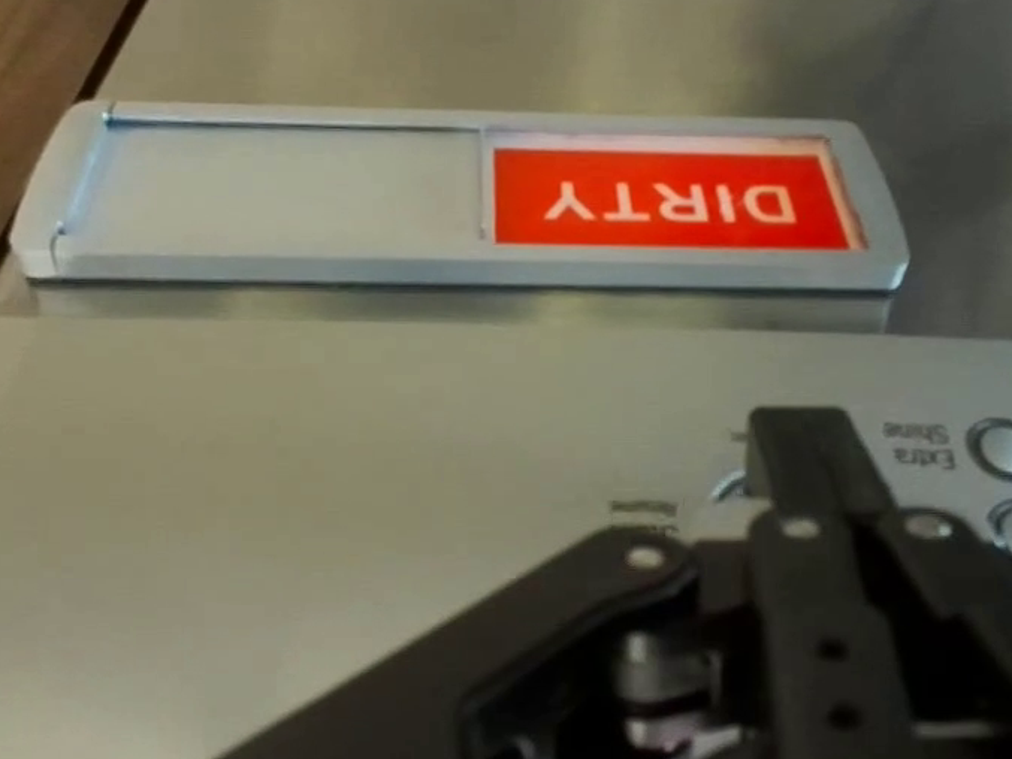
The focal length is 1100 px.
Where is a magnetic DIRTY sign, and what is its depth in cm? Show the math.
Pixel: (229, 196)
Endpoints: (25, 190), (895, 206)
Size in the image = sqrt((895 - 25)**2 + (206 - 190)**2) = 870 px
True size ~ 18.0 cm
Distance = focal length * true size / size in the image = 1100 * 18.0 / 870 = 22.8 cm
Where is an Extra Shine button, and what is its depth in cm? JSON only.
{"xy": [1002, 450], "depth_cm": 18.8}
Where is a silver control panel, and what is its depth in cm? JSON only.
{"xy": [199, 553], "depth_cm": 16.9}
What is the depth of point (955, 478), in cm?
18.4
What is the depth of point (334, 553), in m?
0.17
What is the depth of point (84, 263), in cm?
20.8
